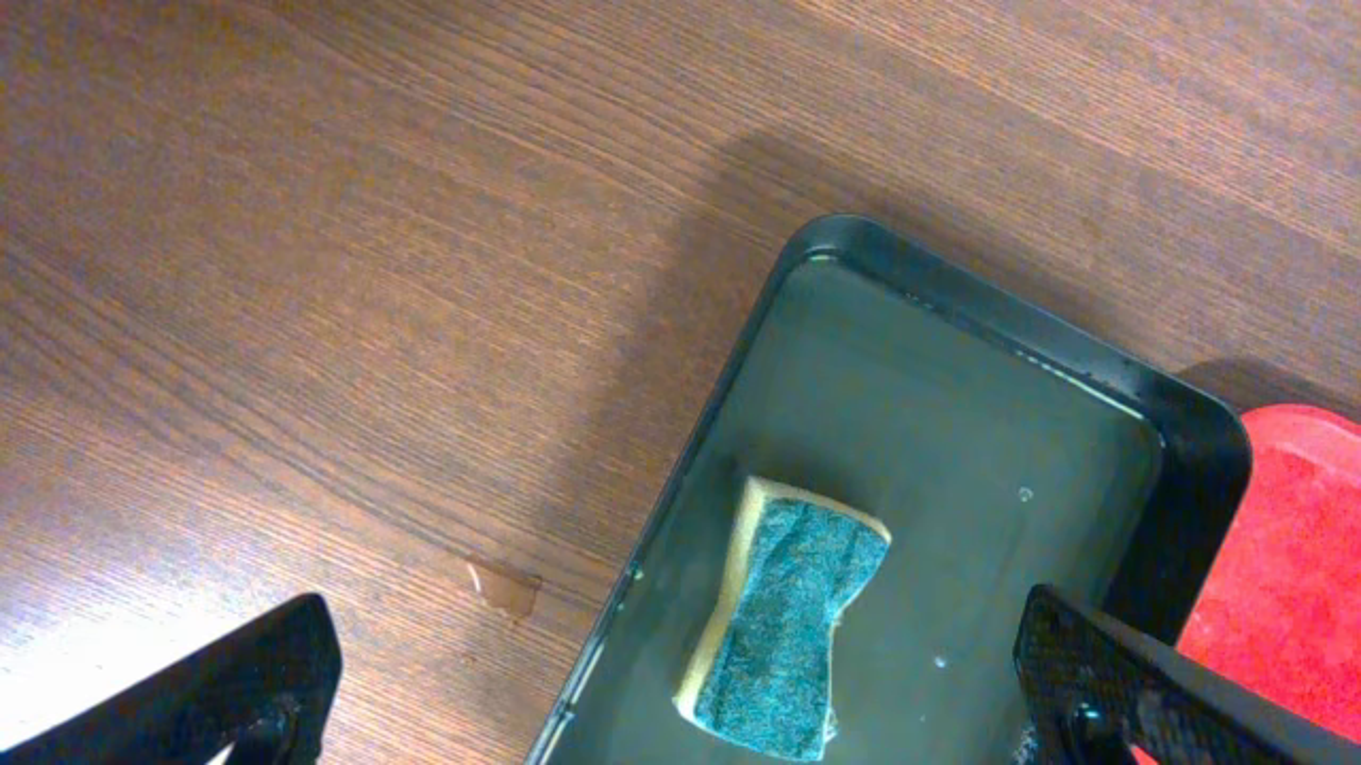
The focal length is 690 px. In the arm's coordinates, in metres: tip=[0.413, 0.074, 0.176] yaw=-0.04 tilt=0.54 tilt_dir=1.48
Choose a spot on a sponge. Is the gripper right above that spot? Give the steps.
Sponge: at (785, 619)
Going straight down, the gripper lands at: (662, 507)
Gap right in the picture ≈ 0.045 m
Gap up in the picture ≈ -0.038 m
Picture right, in the arm's axes = (cos(yaw), sin(yaw)) = (cos(-0.04), sin(-0.04)) = (0.999, -0.040)
Picture up, in the arm's axes = (-sin(yaw), cos(yaw)) = (0.040, 0.999)
Move = gap right × picture right + gap up × picture up = 0.045 × (0.999, -0.040) + (-0.038) × (0.040, 0.999) = (0.043, -0.040) m
New position = tip + move = (0.413, 0.074) + (0.043, -0.040) = (0.456, 0.034) m
Length of the move = √(0.043² + (-0.040)²) = 0.059 m
Lined up (within 0.02 m)? 0.059 ≥ 0.02, so no
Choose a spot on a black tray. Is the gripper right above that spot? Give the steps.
Black tray: at (1000, 455)
Going straight down, the gripper lands at: (662, 507)
Gap right in the picture ≈ 0.138 m
Gap up in the picture ≈ 0.021 m
Picture right, in the arm's axes = (cos(yaw), sin(yaw)) = (cos(-0.04), sin(-0.04)) = (0.999, -0.040)
Picture up, in the arm's axes = (-sin(yaw), cos(yaw)) = (0.040, 0.999)
Move = gap right × picture right + gap up × picture up = 0.138 × (0.999, -0.040) + 0.021 × (0.040, 0.999) = (0.139, 0.015) m
New position = tip + move = (0.413, 0.074) + (0.139, 0.015) = (0.552, 0.089) m
Length of the move = √(0.139² + 0.015²) = 0.140 m
Lined up (within 0.02 m)? 0.140 ≥ 0.02, so no
